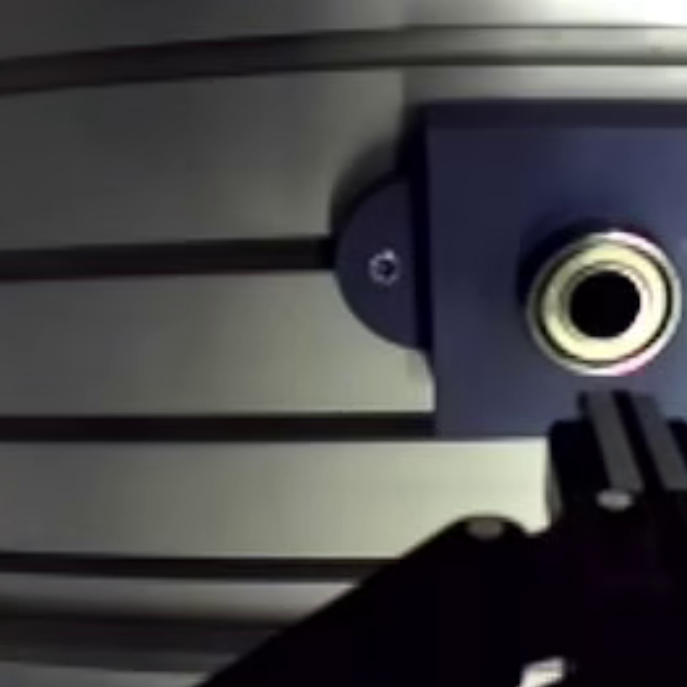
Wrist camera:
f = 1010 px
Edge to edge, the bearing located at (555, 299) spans 3.5 cm.
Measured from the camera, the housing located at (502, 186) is 21.0 cm away.
